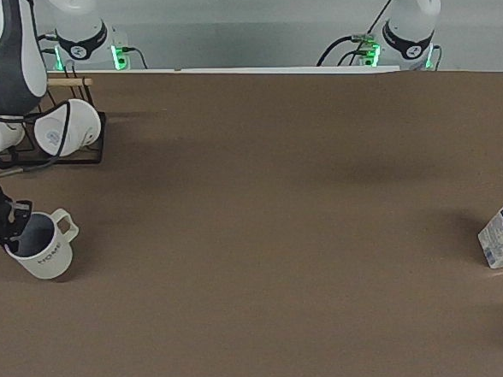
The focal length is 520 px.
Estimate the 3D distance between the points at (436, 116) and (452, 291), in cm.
41.5
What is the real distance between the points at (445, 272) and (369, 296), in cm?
15.2
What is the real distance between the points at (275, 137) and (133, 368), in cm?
54.5
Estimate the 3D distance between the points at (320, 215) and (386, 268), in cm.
15.8
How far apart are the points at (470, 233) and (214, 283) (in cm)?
49.3
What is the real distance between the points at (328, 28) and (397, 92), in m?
0.814
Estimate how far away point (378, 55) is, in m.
1.375
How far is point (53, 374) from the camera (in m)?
0.836
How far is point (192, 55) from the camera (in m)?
2.011
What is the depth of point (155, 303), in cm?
90.8
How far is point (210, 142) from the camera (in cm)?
112.2
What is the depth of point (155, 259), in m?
0.958
